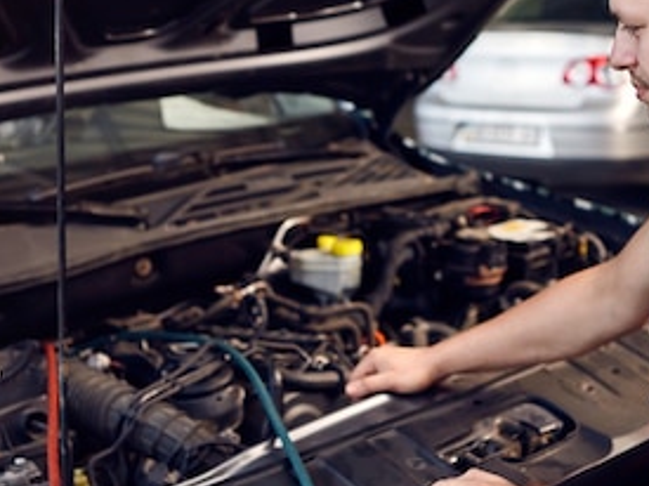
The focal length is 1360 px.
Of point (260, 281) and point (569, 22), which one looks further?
point (569, 22)

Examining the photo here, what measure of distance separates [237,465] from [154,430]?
0.55 ft

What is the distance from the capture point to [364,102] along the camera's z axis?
3153 mm

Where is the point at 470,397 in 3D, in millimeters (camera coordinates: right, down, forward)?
(220, 232, 2021)

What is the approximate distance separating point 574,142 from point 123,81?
14.0 feet

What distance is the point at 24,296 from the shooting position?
236 centimetres

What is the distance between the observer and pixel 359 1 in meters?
2.93

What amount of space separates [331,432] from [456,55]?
140cm

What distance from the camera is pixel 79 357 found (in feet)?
7.30

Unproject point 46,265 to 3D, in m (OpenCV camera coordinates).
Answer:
(-0.48, 0.04, 2.36)

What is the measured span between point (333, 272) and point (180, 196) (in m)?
0.34

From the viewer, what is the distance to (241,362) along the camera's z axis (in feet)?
6.58

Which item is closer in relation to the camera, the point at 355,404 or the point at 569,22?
the point at 355,404

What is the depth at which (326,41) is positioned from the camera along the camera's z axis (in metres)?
2.90

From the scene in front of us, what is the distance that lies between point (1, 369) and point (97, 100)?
2.21ft

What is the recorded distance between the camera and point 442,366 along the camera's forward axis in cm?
202

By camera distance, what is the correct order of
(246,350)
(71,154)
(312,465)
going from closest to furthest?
(312,465) < (246,350) < (71,154)

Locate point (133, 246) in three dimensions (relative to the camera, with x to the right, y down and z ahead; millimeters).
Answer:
(-347, 7, 2495)

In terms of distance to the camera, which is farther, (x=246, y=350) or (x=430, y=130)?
(x=430, y=130)

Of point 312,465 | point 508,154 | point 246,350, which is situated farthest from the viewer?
point 508,154

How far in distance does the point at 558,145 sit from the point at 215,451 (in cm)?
493

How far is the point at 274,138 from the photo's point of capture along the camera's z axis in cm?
300

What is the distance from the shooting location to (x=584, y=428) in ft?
6.37
